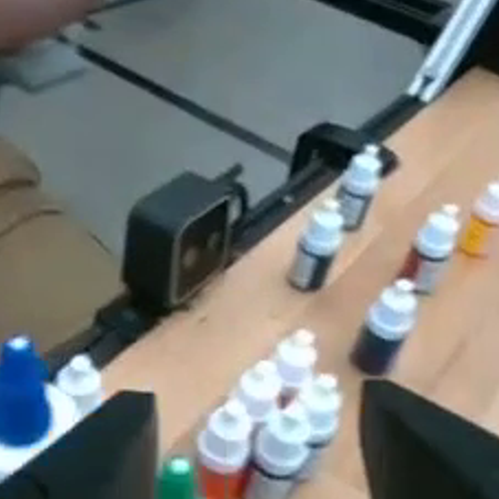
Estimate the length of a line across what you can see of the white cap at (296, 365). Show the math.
Real size ≈ 2.0 cm
Edge pixels: (296, 333), (296, 387)
Size in the image = 387 − 333 = 54 px
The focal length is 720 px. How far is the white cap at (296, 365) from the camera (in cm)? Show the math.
Distance from the camera = focal length × real size / size in the image = 720 × 2.0 / 54 = 26.7 cm
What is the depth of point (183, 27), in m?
2.58
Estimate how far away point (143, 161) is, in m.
1.88
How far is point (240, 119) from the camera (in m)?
2.13
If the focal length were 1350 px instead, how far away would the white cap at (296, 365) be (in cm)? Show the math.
Distance from the camera = focal length × real size / size in the image = 1350 × 2.0 / 54 = 50.0 cm
